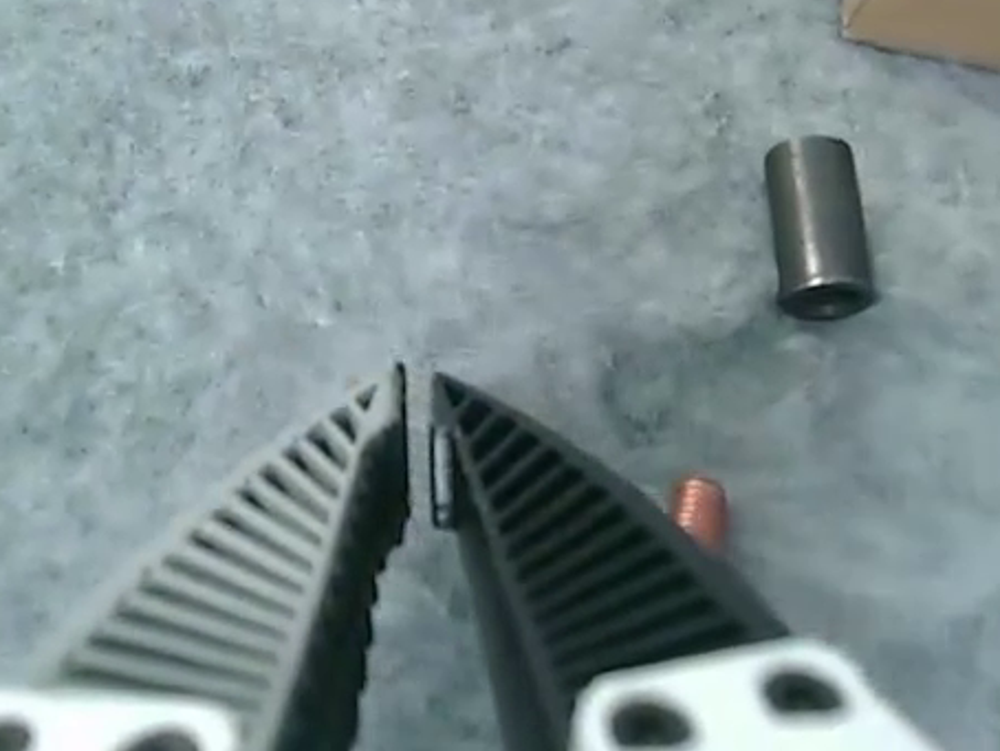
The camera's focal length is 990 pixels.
How far is the sleeve from me, looking through this camera?
A: 17.4 cm B: 8.4 cm
Answer: A: 17.4 cm
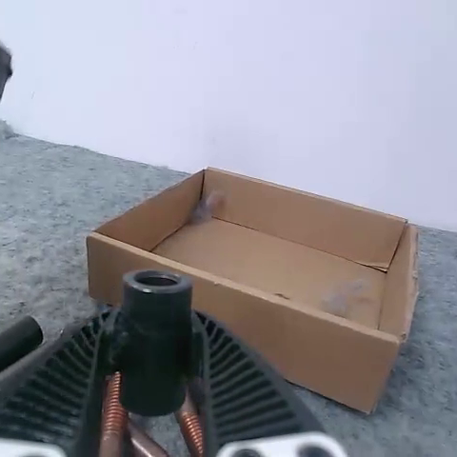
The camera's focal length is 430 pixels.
How far is the short black cylindrical sleeve from me, looking through this camera?
A: 11.1 cm B: 5.6 cm
Answer: A: 11.1 cm
